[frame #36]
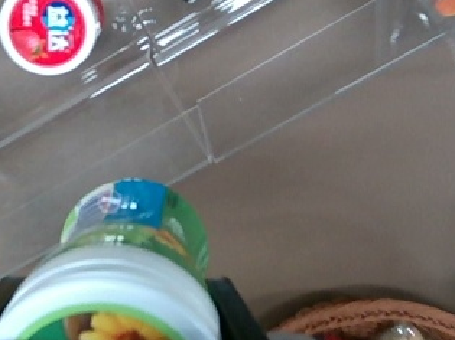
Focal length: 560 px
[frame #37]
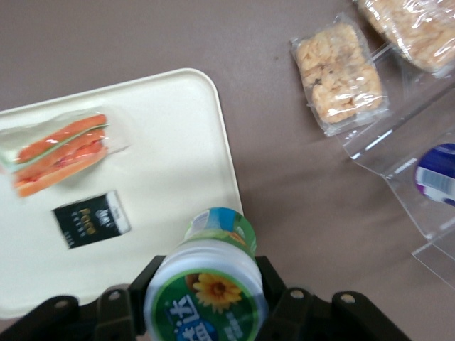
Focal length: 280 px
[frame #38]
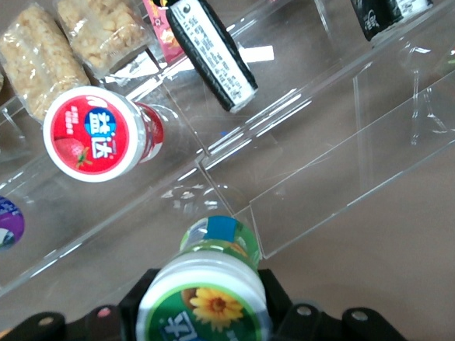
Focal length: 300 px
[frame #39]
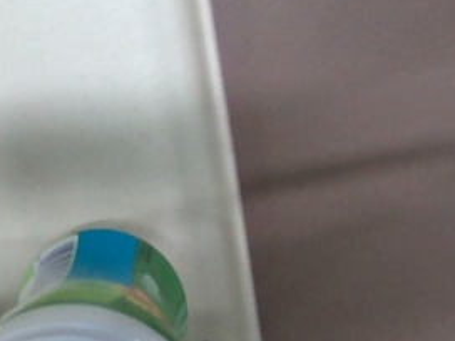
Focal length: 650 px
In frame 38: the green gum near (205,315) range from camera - 4 in.
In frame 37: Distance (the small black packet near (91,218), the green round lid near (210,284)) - 10 in.
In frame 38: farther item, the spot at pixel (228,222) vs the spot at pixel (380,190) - The spot at pixel (380,190).
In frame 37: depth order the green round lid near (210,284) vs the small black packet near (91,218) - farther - The small black packet.
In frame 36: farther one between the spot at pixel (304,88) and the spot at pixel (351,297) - The spot at pixel (351,297).
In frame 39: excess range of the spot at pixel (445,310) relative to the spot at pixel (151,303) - 4 in.
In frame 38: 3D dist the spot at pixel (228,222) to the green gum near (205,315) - 3 in.
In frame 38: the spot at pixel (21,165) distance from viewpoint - 14 in.
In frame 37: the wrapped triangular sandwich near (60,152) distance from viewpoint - 11 in.
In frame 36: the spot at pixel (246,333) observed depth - 5 in.
